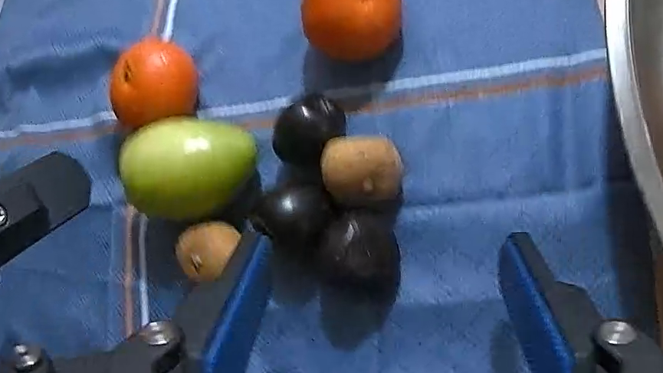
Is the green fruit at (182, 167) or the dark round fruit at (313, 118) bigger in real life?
The green fruit
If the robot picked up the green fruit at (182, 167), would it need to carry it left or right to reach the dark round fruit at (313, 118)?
Right
